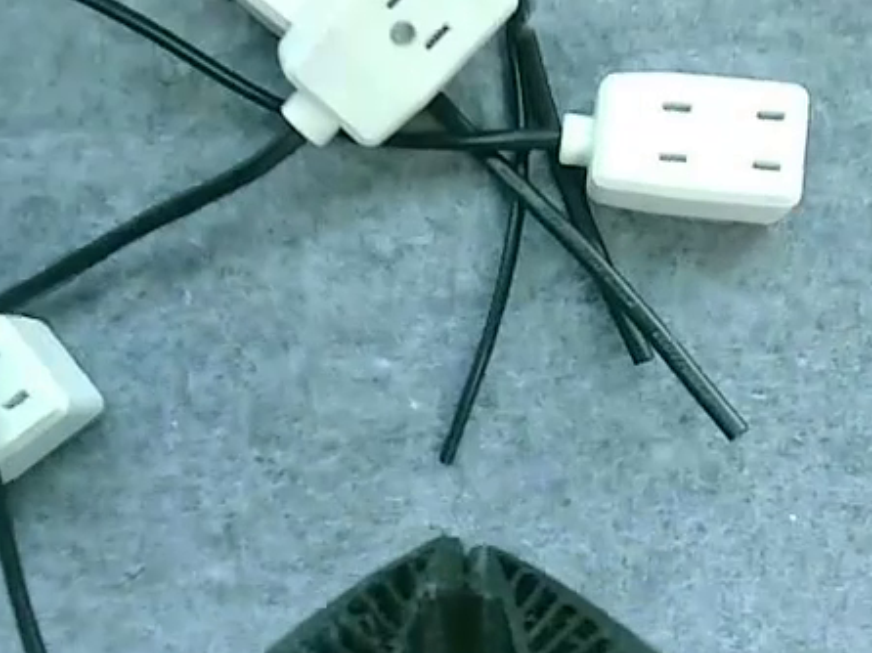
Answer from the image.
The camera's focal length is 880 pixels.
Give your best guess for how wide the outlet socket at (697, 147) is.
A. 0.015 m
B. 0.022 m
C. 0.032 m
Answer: C
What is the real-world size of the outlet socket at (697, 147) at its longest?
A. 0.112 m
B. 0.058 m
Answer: B
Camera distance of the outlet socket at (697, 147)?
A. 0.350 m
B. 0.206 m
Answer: B
